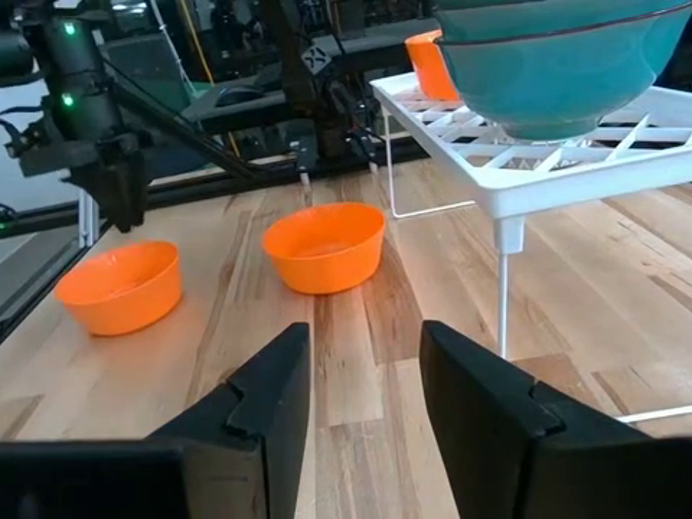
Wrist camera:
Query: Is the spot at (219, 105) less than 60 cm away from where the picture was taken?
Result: No
